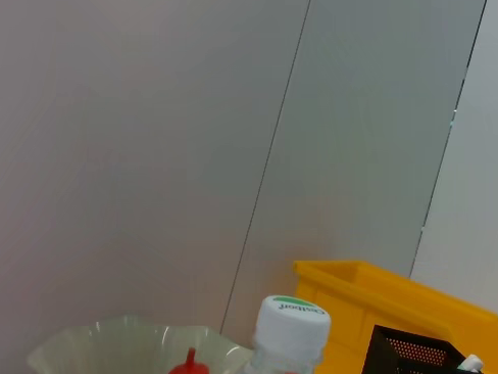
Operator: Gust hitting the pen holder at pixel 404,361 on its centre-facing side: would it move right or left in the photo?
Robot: Right
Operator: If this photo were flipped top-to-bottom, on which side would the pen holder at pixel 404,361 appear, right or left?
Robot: Right
